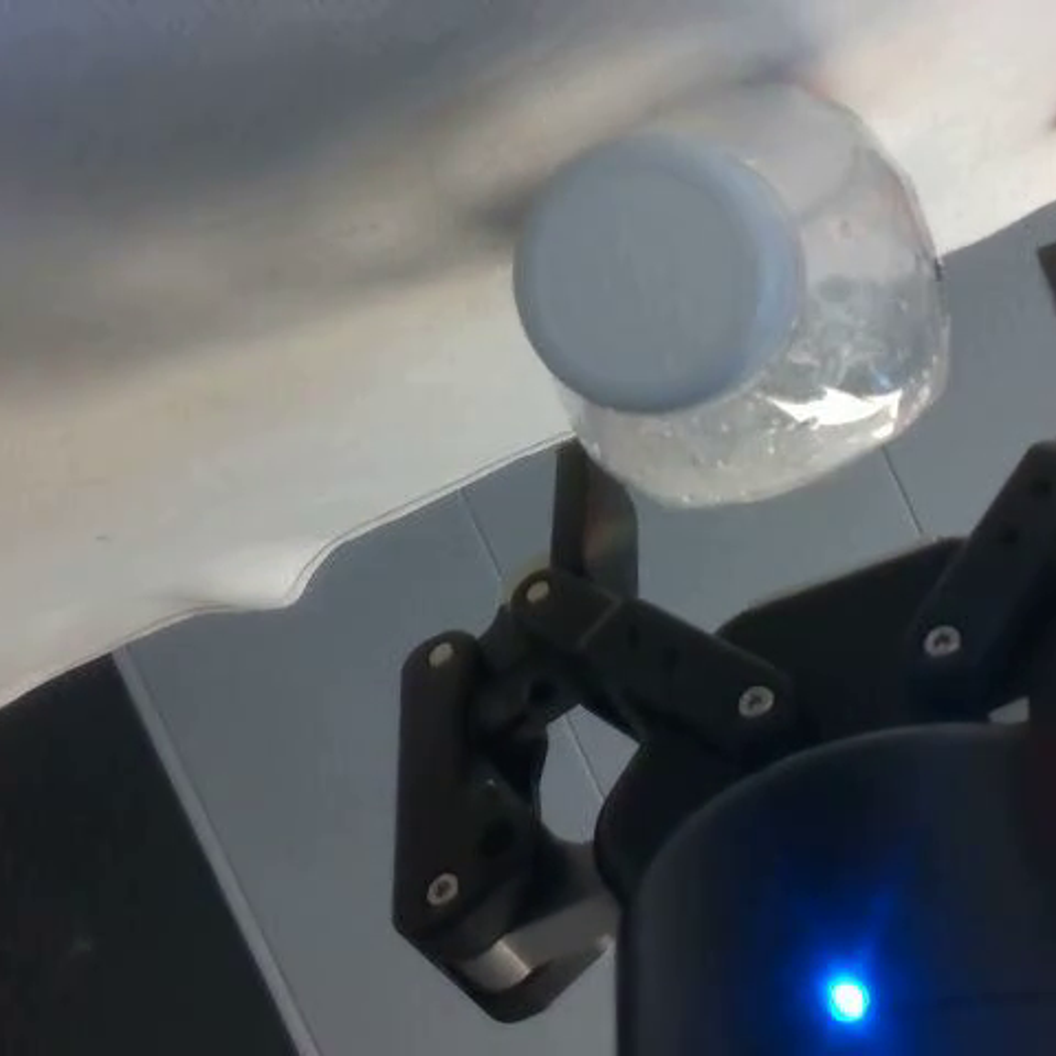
To be in the horizontal centre of the wrist-camera image, the bottle would need to be nudged to the left.
The position of the bottle at pixel (x=727, y=269), relative to the cap at pixel (x=658, y=258) in the camera's left/right, up/down and forward/back directions, is 0.8 centimetres right, 0.1 centimetres down and 0.1 centimetres back.
